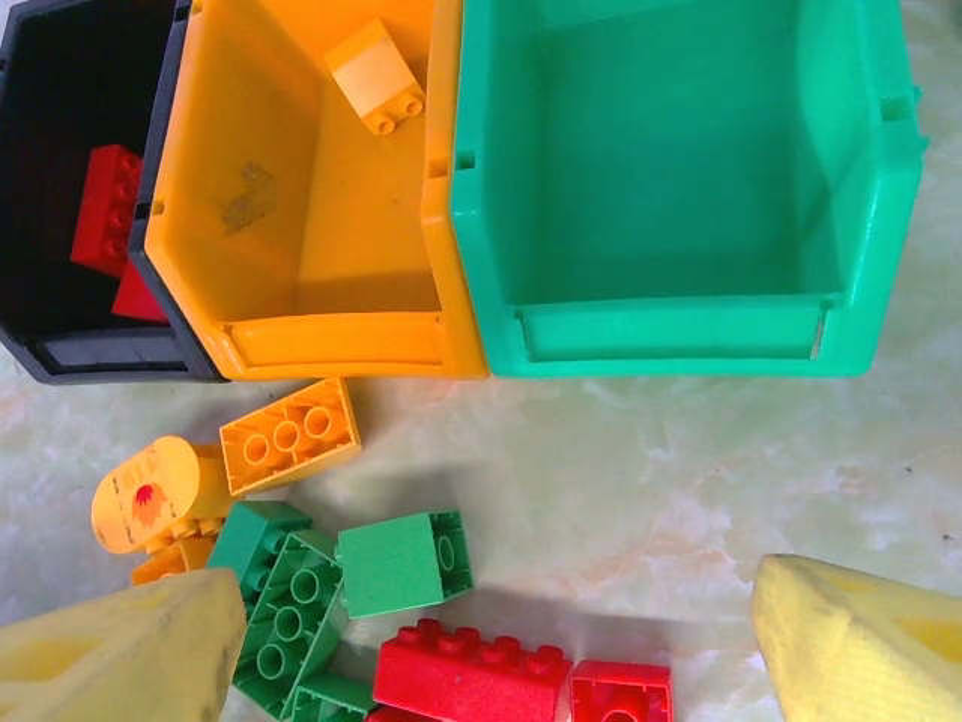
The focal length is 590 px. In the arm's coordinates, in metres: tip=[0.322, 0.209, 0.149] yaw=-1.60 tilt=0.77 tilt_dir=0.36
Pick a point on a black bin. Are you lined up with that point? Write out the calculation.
Black bin: at (90, 363)
Where the gripper would land, going straight down: (621, 548)
Gap right in the picture ≈ -0.242 m
Gap up in the picture ≈ 0.089 m
Picture right, in the arm's axes = (cos(yaw), sin(yaw)) = (cos(-1.60), sin(-1.60)) = (-0.029, -1.000)
Picture up, in the arm's axes = (-sin(yaw), cos(yaw)) = (1.000, -0.029)
Move = gap right · picture right + gap up · picture up = -0.242 · (-0.029, -1.000) + 0.089 · (1.000, -0.029) = (0.096, 0.239) m
New position = tip + move = (0.322, 0.209) + (0.096, 0.239) = (0.418, 0.448) m
Length of the move = √(0.096² + 0.239²) = 0.258 m
Lined up (within 0.02 m)? 0.258 ≥ 0.02, so no
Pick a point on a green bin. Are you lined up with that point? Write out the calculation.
Green bin: at (662, 167)
Where the gripper would land, going straight down: (621, 548)
Gap right in the picture ≈ 0.030 m
Gap up in the picture ≈ 0.149 m
Picture right, in the arm's axes = (cos(yaw), sin(yaw)) = (cos(-1.60), sin(-1.60)) = (-0.029, -1.000)
Picture up, in the arm's axes = (-sin(yaw), cos(yaw)) = (1.000, -0.029)
Move = gap right · picture right + gap up · picture up = 0.030 · (-0.029, -1.000) + 0.149 · (1.000, -0.029) = (0.148, -0.034) m
New position = tip + move = (0.322, 0.209) + (0.148, -0.034) = (0.470, 0.175) m
Length of the move = √(0.148² + (-0.034)²) = 0.152 m
Lined up (within 0.02 m)? 0.152 ≥ 0.02, so no
